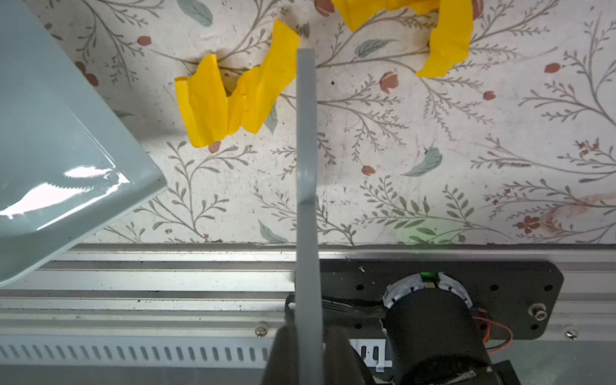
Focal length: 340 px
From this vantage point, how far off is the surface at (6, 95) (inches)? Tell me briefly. Looks like 7.3 inches.
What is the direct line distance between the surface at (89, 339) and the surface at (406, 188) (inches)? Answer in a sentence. My estimate is 12.0 inches.
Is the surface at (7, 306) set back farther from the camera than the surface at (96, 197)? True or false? True.
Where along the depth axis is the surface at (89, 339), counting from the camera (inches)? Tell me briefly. Estimated at 12.7 inches.
